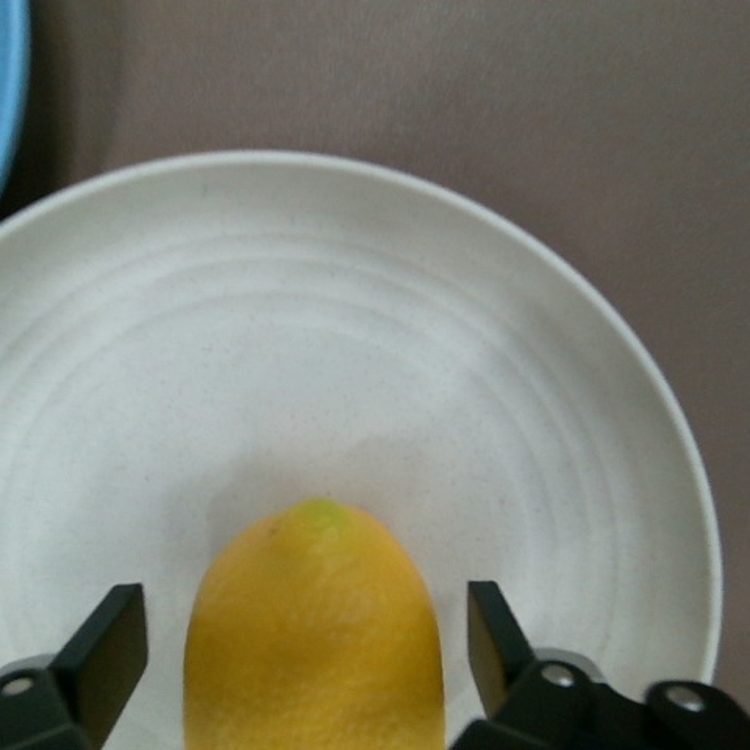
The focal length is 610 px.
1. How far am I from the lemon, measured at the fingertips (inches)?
1.8
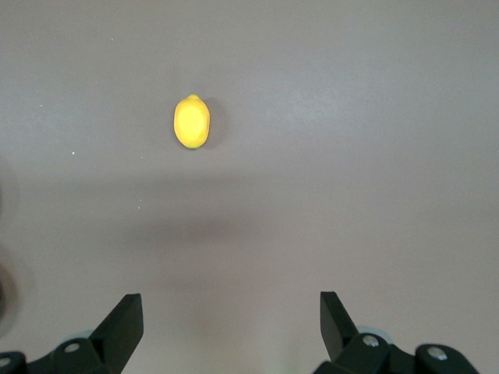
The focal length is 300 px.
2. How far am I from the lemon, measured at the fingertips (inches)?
15.0
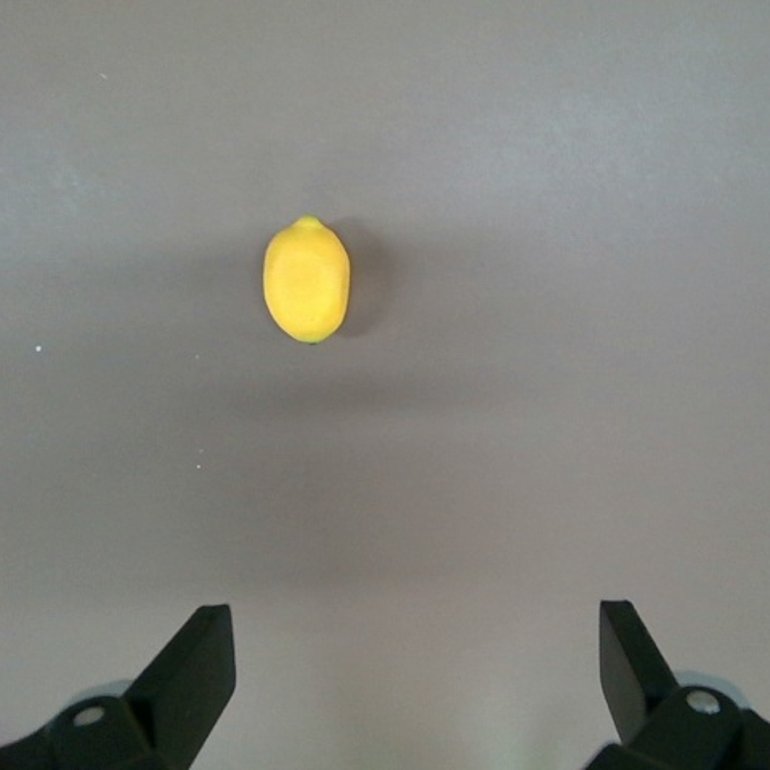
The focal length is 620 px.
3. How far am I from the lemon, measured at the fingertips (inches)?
12.4
